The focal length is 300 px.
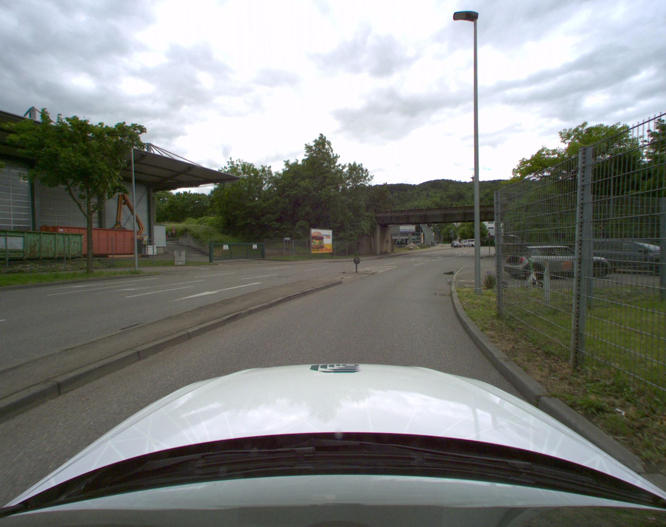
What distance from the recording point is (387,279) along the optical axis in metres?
14.6

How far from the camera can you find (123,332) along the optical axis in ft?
16.6

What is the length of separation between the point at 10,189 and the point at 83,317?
90.2ft

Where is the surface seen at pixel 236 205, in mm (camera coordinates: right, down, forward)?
(-13590, -8124, 41822)

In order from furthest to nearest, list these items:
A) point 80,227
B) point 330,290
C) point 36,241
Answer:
point 80,227
point 36,241
point 330,290

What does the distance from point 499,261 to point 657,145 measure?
3.50 m

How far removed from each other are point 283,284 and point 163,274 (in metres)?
10.7

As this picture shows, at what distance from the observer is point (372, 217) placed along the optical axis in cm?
4313

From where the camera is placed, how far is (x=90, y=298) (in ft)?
30.6

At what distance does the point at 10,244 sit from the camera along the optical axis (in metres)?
16.5

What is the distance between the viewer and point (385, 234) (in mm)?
46116

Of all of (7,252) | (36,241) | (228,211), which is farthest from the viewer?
(228,211)

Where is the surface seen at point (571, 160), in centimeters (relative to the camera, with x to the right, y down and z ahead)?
(280, -119, 348)

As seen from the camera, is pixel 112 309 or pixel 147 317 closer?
pixel 147 317

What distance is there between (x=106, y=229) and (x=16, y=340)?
89.1 ft

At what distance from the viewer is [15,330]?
569 centimetres

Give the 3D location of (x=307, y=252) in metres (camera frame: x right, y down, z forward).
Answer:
(-3.15, -1.31, 36.83)

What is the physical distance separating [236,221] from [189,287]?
34.5 meters

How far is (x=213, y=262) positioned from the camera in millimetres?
25289

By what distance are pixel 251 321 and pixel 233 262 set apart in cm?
2257

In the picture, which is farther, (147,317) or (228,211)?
(228,211)

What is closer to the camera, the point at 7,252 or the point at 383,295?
the point at 383,295

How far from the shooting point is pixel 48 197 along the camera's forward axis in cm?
2590
